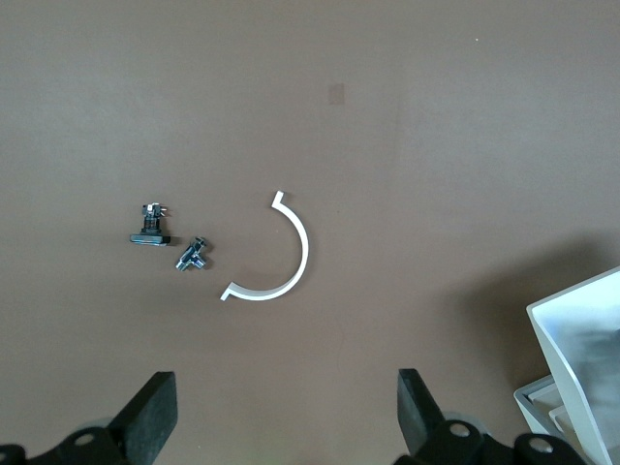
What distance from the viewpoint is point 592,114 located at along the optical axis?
1.800 ft

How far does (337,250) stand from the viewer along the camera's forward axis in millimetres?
595

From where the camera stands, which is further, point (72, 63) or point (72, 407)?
point (72, 407)

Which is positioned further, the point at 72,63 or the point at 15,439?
the point at 15,439

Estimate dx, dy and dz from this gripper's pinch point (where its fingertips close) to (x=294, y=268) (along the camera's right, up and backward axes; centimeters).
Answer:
(-2.0, 1.1, -43.7)

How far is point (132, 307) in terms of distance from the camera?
0.62 meters

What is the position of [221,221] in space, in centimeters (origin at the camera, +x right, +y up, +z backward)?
(-14.4, 2.4, -59.1)

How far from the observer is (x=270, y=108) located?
0.56 m

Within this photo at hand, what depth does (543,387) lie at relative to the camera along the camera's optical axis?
60.7cm

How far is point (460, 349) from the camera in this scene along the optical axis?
0.62 metres

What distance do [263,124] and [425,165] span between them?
0.25m

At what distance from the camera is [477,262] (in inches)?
23.30

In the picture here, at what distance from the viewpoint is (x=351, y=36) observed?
1.768 ft

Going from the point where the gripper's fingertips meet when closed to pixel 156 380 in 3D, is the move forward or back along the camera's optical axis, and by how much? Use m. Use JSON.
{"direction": "back", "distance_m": 0.024}

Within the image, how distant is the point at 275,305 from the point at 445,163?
1.137ft

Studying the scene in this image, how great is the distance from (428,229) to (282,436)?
0.44m

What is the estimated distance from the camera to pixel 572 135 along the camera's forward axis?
0.56 meters

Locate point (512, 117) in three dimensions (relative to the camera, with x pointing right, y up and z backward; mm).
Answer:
(297, 177, -553)

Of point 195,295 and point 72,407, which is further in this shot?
point 72,407

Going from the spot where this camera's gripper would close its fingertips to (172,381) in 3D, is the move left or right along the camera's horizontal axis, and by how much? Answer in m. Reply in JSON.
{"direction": "left", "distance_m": 0.047}

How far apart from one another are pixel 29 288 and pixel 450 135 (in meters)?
0.72

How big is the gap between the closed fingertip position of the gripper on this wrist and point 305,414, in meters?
0.54

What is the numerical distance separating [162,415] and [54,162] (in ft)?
1.95

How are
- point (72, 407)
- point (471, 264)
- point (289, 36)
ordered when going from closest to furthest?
point (289, 36), point (471, 264), point (72, 407)

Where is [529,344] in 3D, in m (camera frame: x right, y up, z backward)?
(0.356, -0.177, -0.612)

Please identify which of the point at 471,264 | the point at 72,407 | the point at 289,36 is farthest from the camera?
the point at 72,407

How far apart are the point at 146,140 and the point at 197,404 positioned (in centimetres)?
44.8
